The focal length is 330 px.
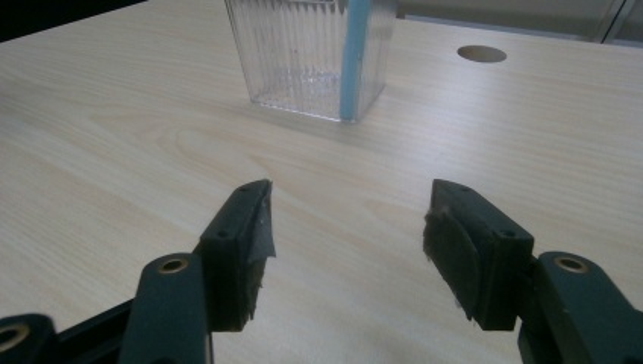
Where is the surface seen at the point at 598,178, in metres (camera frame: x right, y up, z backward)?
(0.172, 0.002, -0.203)

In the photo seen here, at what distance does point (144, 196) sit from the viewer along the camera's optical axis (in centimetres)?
20.2

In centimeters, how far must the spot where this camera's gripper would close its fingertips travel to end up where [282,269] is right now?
6.7

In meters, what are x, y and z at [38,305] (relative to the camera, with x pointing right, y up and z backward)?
(-0.130, -0.057, -0.150)

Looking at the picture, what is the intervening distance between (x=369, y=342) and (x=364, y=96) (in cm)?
17.1

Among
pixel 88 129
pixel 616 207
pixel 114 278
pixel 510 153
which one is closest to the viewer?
pixel 114 278

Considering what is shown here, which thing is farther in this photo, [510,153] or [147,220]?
[510,153]

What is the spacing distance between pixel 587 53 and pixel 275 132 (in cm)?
33.8

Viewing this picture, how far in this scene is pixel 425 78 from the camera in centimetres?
30.9

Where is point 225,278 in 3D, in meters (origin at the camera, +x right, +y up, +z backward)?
(-0.021, -0.021, -0.071)

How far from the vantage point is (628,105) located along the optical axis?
0.262 metres

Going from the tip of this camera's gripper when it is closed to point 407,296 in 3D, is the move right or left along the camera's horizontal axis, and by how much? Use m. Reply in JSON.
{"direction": "right", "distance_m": 0.030}

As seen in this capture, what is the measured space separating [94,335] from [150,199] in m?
0.152

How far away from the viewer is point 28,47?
15.44 inches

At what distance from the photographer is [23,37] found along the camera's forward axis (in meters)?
0.419

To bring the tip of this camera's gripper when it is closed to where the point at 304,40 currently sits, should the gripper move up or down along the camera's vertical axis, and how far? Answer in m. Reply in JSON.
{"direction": "up", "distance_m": 0.102}

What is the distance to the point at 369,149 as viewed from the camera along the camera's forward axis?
0.757 ft

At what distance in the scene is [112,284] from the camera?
15.8cm

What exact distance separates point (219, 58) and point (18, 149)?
195 millimetres

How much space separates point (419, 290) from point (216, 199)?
0.407 ft

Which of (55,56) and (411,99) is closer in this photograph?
(411,99)

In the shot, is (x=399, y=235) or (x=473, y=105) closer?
(x=399, y=235)

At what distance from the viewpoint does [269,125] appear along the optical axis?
0.842 feet

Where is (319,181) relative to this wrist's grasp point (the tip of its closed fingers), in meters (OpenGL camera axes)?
(-0.010, 0.007, -0.095)

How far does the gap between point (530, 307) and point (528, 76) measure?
0.308m

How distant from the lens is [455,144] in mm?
232

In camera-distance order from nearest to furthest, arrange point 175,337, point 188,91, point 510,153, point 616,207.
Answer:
1. point 175,337
2. point 616,207
3. point 510,153
4. point 188,91
